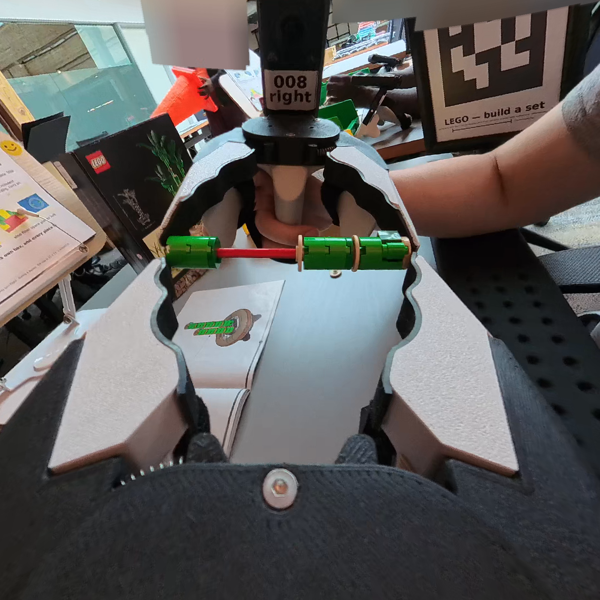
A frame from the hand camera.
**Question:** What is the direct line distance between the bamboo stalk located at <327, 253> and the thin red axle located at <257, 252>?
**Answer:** 3.3 cm

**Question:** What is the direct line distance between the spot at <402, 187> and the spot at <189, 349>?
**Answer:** 34.4 cm

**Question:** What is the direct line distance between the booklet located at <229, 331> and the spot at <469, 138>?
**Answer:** 59.5 cm

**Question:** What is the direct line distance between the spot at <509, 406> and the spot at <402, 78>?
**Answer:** 100.3 cm

